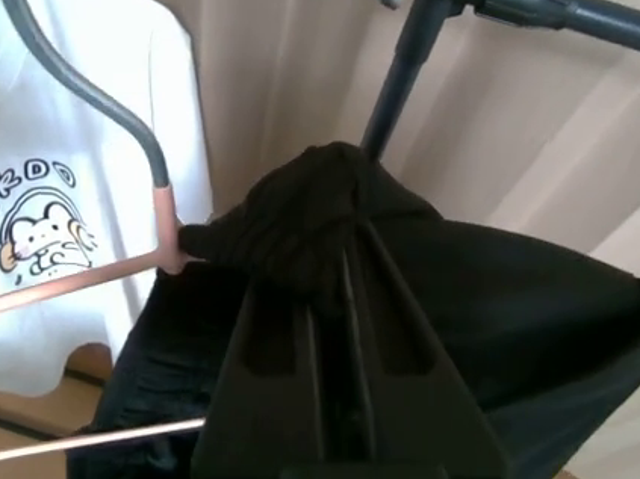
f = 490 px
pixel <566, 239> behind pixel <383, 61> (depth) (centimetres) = 17.4
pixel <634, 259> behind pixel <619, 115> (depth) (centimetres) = 15.3
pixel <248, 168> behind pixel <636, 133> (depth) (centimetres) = 14.7
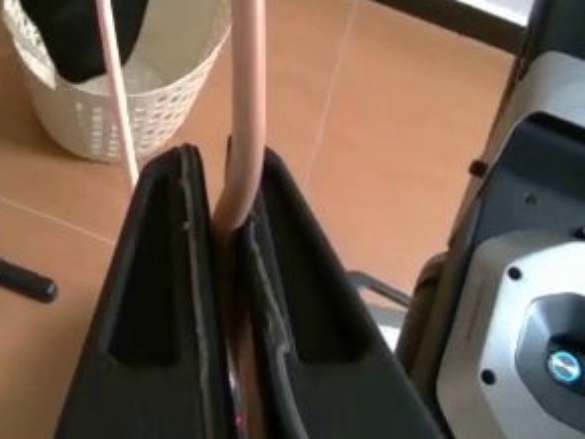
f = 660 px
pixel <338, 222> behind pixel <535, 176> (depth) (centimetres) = 98.3
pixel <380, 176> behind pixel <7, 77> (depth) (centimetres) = 20.3
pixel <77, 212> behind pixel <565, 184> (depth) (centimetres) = 79.1
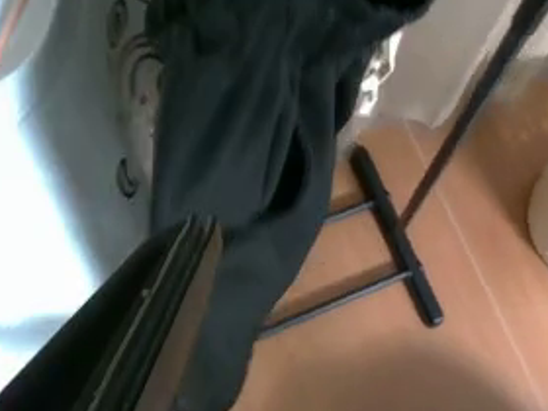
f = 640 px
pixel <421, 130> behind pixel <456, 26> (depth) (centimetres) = 37.1
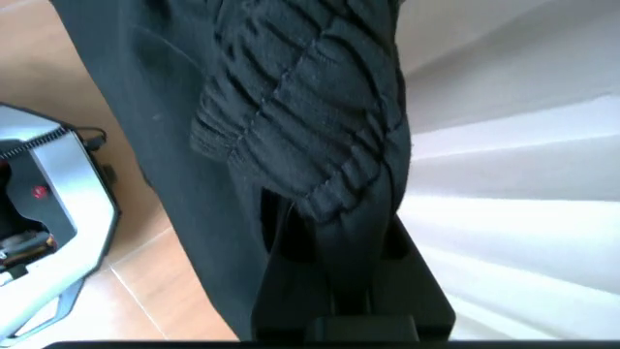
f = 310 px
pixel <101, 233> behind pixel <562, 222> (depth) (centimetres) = 28.0
